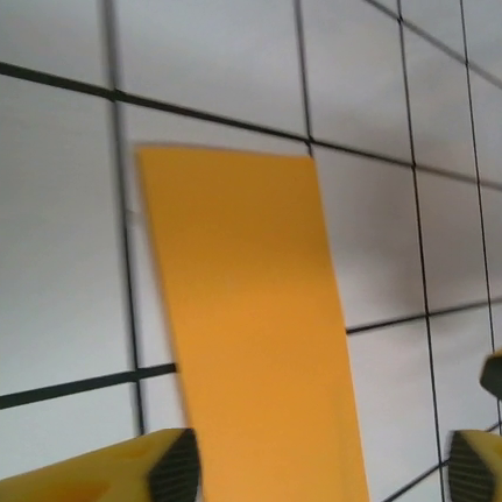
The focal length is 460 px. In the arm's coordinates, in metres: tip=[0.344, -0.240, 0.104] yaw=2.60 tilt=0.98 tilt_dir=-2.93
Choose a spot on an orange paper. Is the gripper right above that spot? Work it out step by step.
Orange paper: at (237, 218)
Going straight down, the gripper lands at: (117, 409)
Offset right in the picture ≈ 0.046 m
Offset up in the picture ≈ 0.077 m
Picture right, in the arm's axes = (cos(yaw), sin(yaw)) = (cos(2.60), sin(2.60)) = (-0.857, 0.516)
Picture up, in the arm's axes = (-sin(yaw), cos(yaw)) = (-0.516, -0.857)
Move = offset right × picture right + offset up × picture up = 0.046 × (-0.857, 0.516) + 0.077 × (-0.516, -0.857) = (-0.079, -0.042) m
Target = tip + move = (0.344, -0.240) + (-0.079, -0.042) = (0.265, -0.282) m
Length of the move = √((-0.079)² + (-0.042)²) = 0.089 m
Lined up (within 0.02 m)? 0.089 ≥ 0.02, so no
